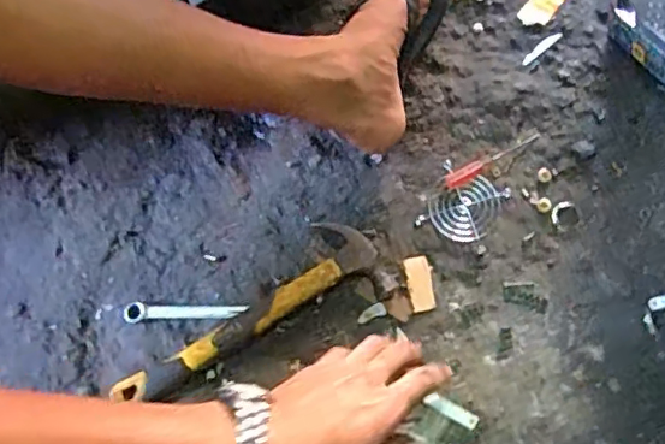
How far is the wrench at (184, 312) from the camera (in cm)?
67.2
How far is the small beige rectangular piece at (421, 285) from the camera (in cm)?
67.8
